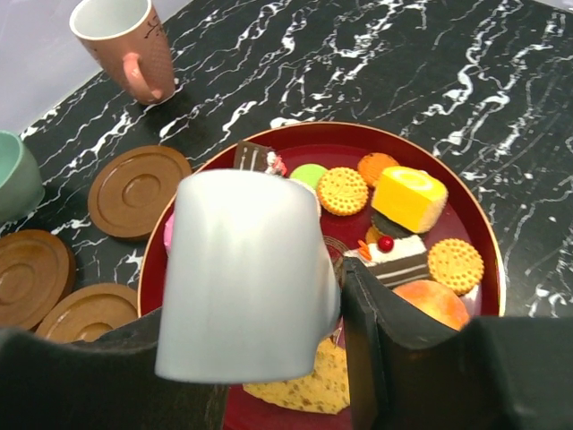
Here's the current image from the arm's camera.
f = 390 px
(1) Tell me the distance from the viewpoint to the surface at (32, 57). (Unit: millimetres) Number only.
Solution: 503
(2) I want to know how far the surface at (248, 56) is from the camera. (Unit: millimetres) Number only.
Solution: 494
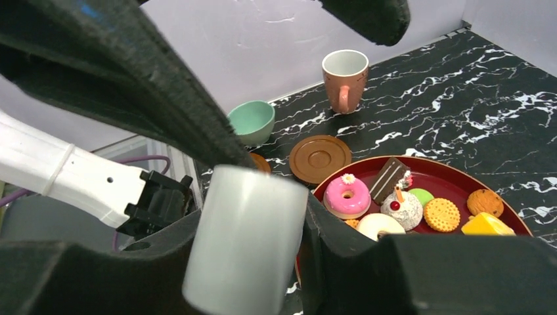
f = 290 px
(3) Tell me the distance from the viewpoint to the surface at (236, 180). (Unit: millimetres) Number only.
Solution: 73
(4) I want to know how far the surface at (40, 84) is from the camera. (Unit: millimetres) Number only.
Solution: 83
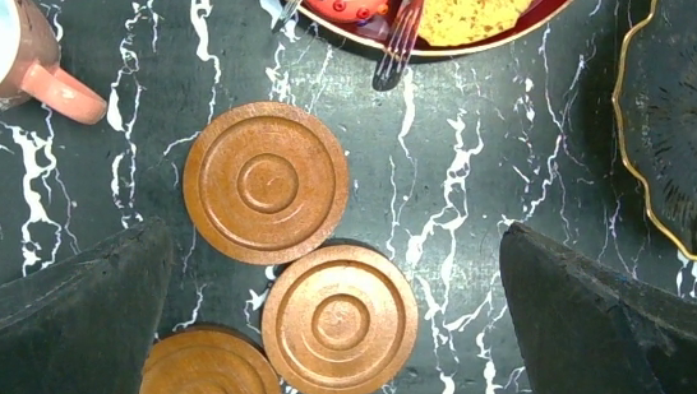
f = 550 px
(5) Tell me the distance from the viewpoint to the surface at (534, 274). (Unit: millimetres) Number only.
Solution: 125
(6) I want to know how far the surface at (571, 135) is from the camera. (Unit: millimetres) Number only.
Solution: 411
